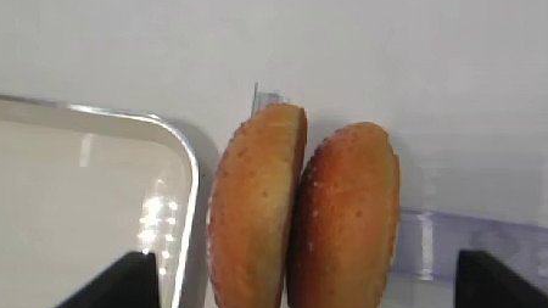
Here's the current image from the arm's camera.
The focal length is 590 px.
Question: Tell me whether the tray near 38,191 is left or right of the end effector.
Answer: left

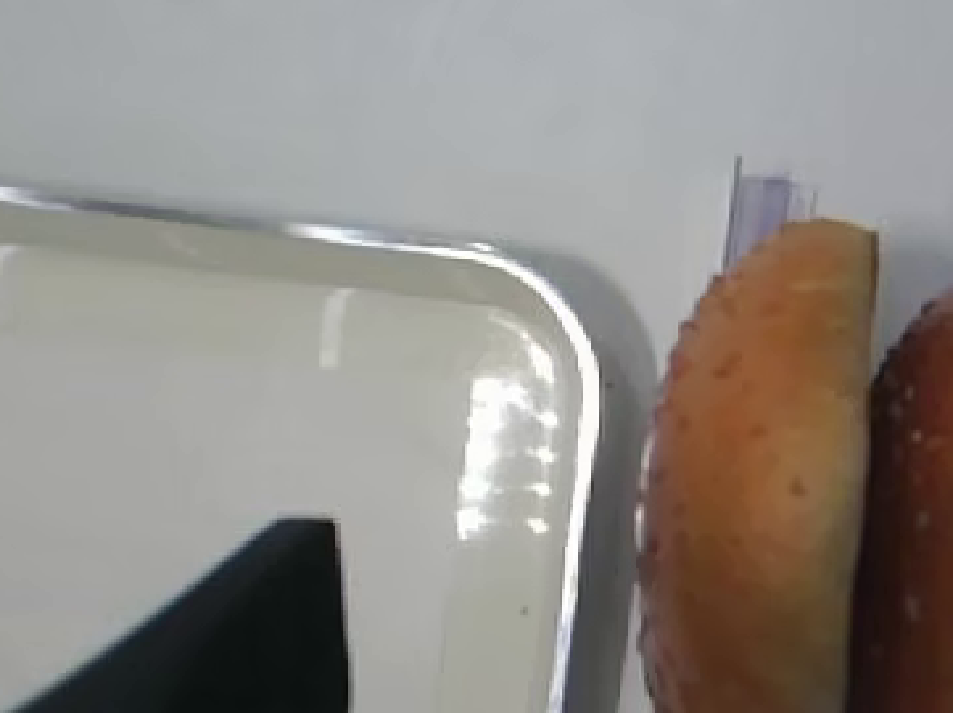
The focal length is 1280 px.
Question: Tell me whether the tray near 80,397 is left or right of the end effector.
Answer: left

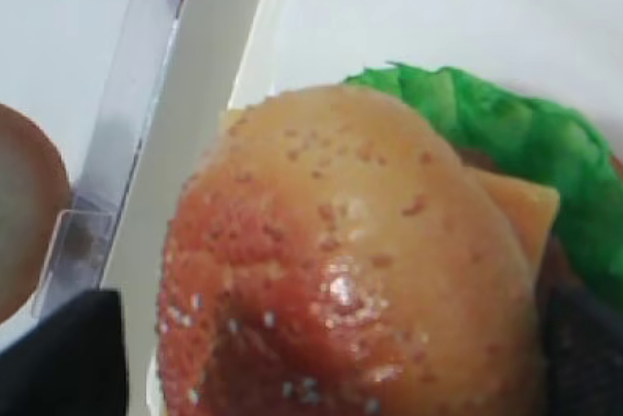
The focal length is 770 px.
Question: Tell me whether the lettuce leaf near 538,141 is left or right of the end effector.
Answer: right

